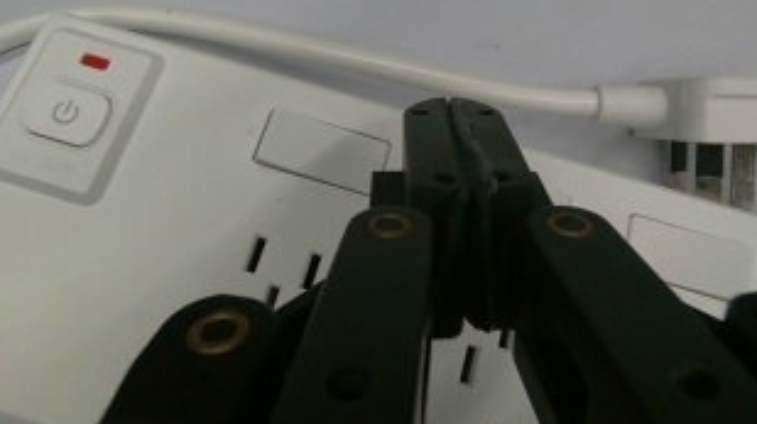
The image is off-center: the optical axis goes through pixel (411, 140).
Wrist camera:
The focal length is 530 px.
Determine the vector, in centimeters, from the camera's origin to the power button, with components along x right, y up, z backward. (-7.9, 0.7, -12.1)
Hey, could you tell me where the white power strip sits relative to the gripper camera? Give me x, y, z in centimeters, with the axes defined as x right, y up, z backward. (-5.7, -1.1, -12.0)
